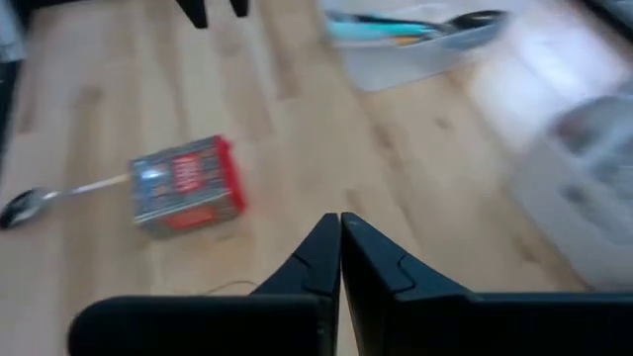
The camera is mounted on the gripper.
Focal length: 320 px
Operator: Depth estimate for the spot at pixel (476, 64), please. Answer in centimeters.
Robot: 38 centimeters
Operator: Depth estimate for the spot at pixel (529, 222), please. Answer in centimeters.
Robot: 28 centimeters
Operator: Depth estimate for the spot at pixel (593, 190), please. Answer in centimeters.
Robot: 21 centimeters
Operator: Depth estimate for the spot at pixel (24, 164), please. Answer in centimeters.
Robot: 32 centimeters
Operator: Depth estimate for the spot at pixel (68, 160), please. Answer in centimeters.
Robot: 32 centimeters
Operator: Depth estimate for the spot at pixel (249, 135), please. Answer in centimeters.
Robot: 34 centimeters
